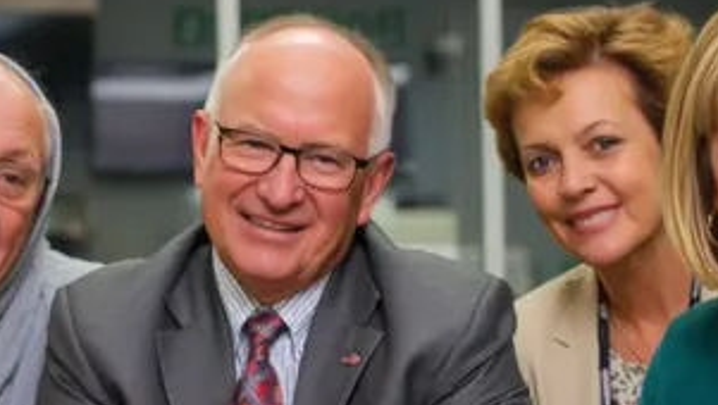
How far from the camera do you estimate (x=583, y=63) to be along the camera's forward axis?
3.18 m

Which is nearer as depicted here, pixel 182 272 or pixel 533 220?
pixel 182 272

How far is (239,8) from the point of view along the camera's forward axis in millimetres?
7352

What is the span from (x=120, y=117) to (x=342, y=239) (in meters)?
4.71

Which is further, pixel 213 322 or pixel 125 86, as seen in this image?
pixel 125 86

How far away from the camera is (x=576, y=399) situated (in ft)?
10.2

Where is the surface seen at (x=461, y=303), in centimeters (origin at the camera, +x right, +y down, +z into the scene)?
(15, 14, 272)

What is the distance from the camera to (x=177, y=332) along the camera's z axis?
8.87ft

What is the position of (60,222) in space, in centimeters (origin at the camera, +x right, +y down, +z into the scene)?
(-116, 8, 736)

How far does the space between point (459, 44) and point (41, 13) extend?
5.35 feet

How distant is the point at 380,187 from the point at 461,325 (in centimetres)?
32

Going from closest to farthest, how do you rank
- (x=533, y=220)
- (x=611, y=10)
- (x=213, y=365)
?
(x=213, y=365) < (x=611, y=10) < (x=533, y=220)

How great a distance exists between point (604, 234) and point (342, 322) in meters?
0.60

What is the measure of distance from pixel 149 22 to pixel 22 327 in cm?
442

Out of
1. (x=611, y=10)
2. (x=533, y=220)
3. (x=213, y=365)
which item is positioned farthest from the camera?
(x=533, y=220)

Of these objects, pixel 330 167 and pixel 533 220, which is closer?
pixel 330 167

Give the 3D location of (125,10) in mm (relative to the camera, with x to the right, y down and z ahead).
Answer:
(-916, -753, 7487)

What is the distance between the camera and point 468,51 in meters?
7.38

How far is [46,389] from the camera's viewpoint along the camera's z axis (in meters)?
2.72

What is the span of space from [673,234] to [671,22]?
1.04 m

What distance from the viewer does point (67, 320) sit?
2752mm

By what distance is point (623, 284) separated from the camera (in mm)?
3186

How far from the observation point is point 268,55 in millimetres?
2866
